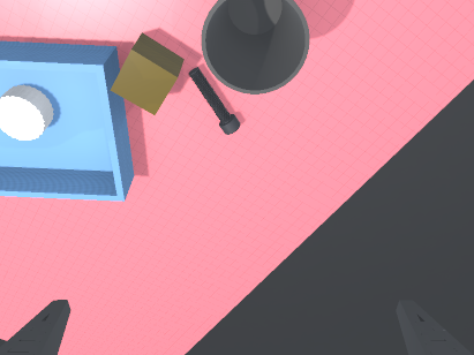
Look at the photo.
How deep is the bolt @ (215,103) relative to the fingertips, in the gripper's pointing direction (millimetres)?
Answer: 301 mm
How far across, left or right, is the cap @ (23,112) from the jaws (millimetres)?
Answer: left 199 mm
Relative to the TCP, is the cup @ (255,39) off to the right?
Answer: yes
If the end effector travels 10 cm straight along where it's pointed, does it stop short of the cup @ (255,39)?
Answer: yes
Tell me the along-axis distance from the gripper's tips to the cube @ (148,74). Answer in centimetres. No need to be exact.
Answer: 27 cm
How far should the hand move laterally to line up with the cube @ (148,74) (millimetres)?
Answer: left 74 mm
